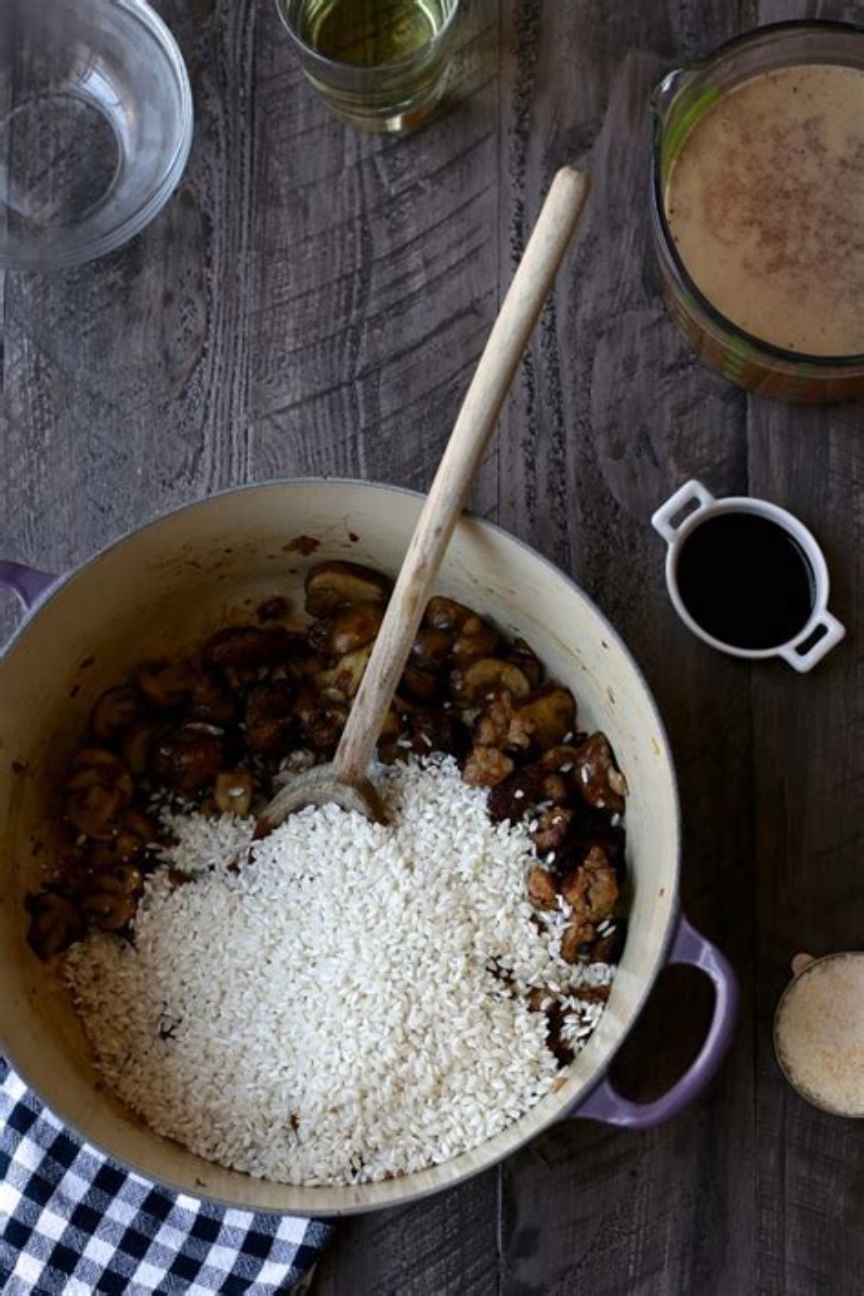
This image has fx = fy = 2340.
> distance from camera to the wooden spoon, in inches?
35.8
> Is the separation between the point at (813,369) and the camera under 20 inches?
Nope
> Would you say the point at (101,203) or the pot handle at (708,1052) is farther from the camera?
point at (101,203)
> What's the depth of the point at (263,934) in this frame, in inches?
38.2
